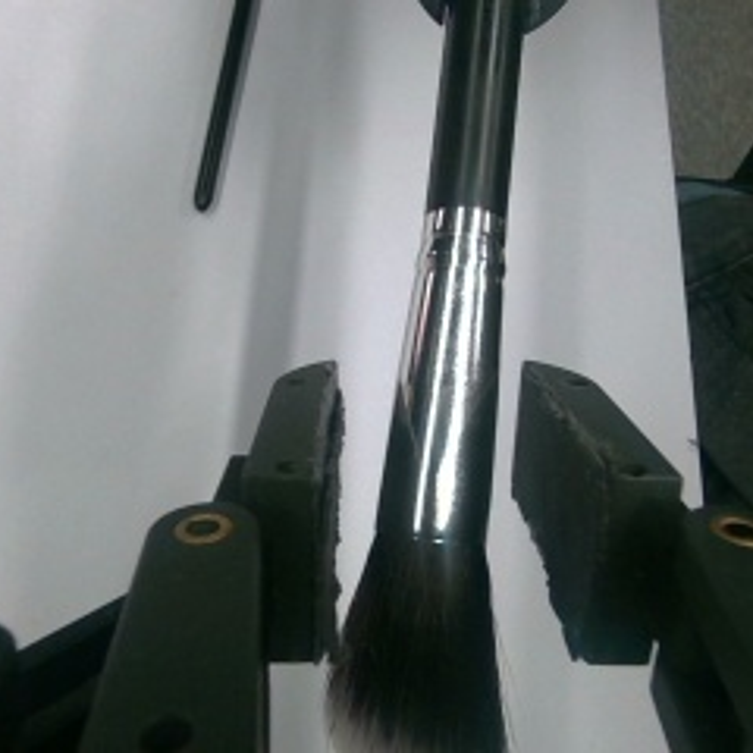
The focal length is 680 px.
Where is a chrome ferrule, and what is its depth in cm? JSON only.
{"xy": [440, 431], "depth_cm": 9.0}
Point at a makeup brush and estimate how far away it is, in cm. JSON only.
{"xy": [412, 682], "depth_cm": 8.1}
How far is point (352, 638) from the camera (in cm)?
8.7
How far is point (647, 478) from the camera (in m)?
0.072
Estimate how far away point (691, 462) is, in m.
0.194
